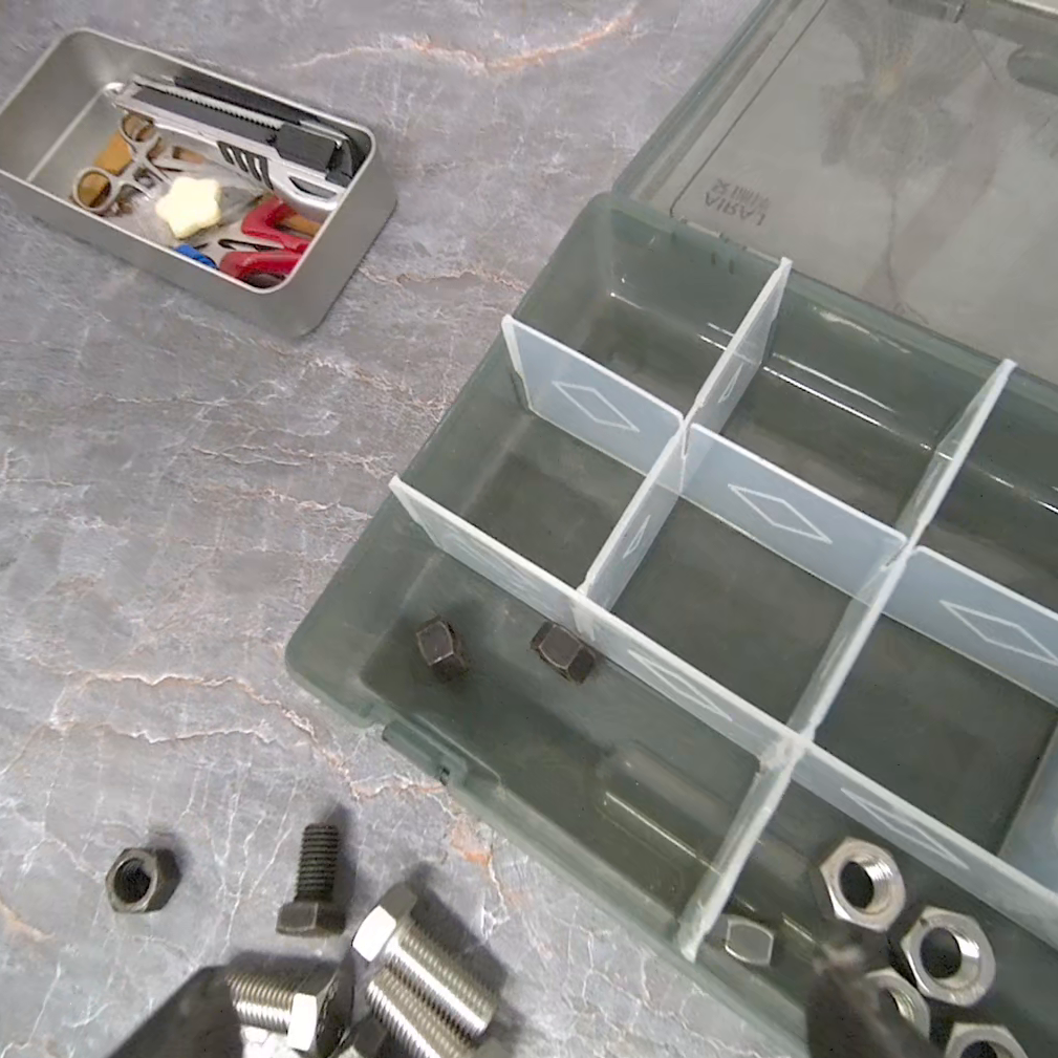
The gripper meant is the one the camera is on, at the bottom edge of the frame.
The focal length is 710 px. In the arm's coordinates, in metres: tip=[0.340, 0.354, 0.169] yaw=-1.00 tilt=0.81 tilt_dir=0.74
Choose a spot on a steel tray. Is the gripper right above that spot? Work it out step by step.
Steel tray: pixel (307, 301)
Spot straight below the gripper: (587, 932)
Error right in the image ≈ -0.115 m
Error up in the image ≈ 0.237 m
Image right, in the arm's axes = (cos(yaw), sin(yaw)) = (cos(-1.00), sin(-1.00)) = (0.540, -0.841)
Image up, in the arm's axes = (-sin(yaw), cos(yaw)) = (0.841, 0.540)
Move = error right × image right + error up × image up = -0.115 × (0.540, -0.841) + 0.237 × (0.841, 0.540) = (0.137, 0.225) m
Goal = tip + move = (0.340, 0.354) + (0.137, 0.225) = (0.477, 0.579) m
Length of the move = √(0.137² + 0.225²) = 0.263 m
Lined up (within 0.02 m)? 0.263 ≥ 0.02, so no
